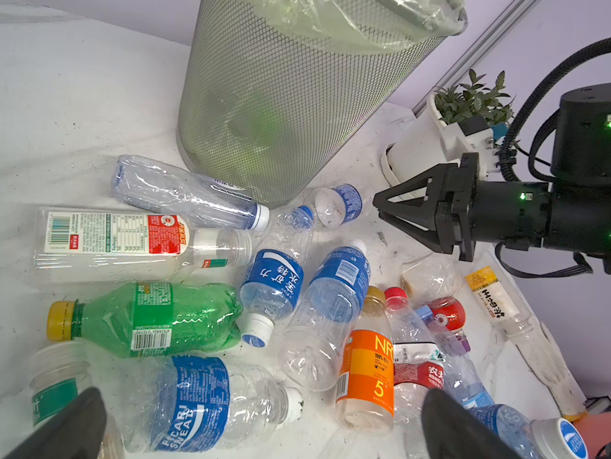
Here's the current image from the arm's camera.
[request] Suppose a straight sweep across the picture passes the green bottle at (151, 318) and then the Pocari Sweat bottle at (272, 283). Does it end on the left or right side?
[reply] Right.
[request] If crop_x is updated from the green bottle at (151, 318)'s center x to the Pocari Sweat bottle at (272, 283)'s center x, does the crop move toward the right or left?
[reply] Right.
